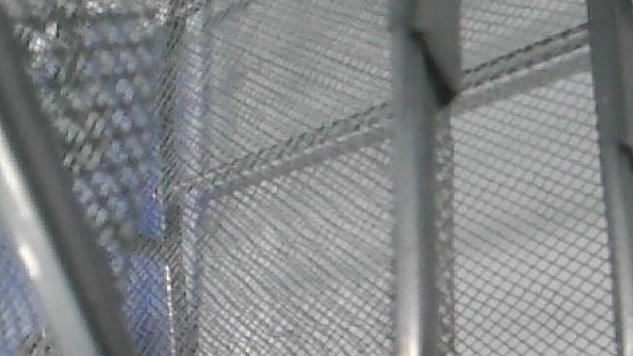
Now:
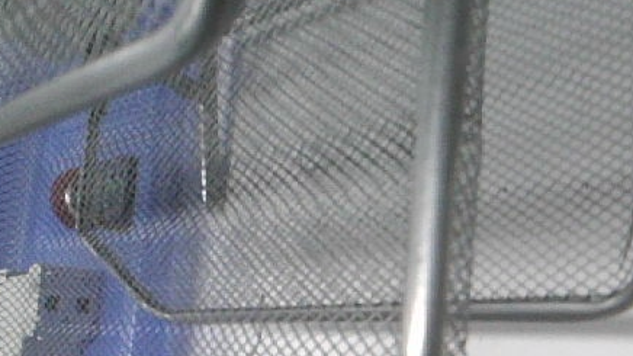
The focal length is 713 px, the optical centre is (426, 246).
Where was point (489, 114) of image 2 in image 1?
[457, 287]
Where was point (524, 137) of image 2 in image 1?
[495, 315]
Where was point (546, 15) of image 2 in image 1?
[507, 185]
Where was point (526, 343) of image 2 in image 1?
out of view
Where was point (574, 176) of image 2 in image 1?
out of view
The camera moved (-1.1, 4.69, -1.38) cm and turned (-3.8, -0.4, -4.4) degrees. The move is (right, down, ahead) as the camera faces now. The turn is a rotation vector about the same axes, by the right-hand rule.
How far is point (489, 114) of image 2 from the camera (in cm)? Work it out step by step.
In image 1: (457, 287)
Lens distortion: small
Corrected for the turn = (457, 287) rotated by (3.8, 0.4, 4.4) degrees = (461, 242)
Shift in y = 242 − 114 = 128 px
Pixels from centre = 242 − 246 = -4 px
Depth = (focal length × move down − pixels from centre × move ahead) / shift = (713 × 4.69 − (-4) × (-1.38)) / 128 = (3343.97 − 5.52) / 128 = 3338.45 / 128 = 26.1 cm
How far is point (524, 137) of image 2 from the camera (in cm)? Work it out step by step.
In image 1: (495, 315)
Lens distortion: small
Corrected for the turn = (495, 315) rotated by (3.8, 0.4, 4.4) degrees = (496, 273)
Shift in y = 273 − 137 = 136 px
Pixels from centre = 273 − 246 = 27 px
Depth = (focal length × move down − pixels from centre × move ahead) / shift = (713 × 4.69 − 27 × (-1.38)) / 136 = (3343.97 − (-37.26)) / 136 = 3381.23 / 136 = 24.9 cm
